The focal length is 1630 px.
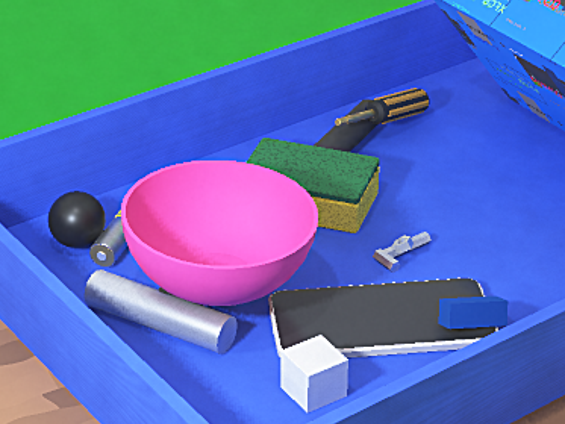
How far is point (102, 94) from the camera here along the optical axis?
9.463 ft

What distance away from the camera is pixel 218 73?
1316 mm

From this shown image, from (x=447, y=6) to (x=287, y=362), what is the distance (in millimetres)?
368

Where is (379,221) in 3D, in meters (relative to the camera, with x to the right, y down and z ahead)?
(0.075, 0.008, 1.268)

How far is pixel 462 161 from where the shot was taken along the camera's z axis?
4.408ft

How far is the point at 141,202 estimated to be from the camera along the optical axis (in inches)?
45.62

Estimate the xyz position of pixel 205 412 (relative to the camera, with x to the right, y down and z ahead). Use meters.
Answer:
(-0.051, 0.132, 1.078)

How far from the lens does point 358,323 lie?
114.6 centimetres

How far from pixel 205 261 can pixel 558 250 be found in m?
0.272

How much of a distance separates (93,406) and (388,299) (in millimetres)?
231

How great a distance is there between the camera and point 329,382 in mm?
1075

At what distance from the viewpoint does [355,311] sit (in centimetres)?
115.8

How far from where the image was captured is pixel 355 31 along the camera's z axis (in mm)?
1384

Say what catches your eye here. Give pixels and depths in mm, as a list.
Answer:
- sponge (324, 179): 1256 mm
- hex key (391, 255): 1220 mm
- phone (374, 317): 1152 mm
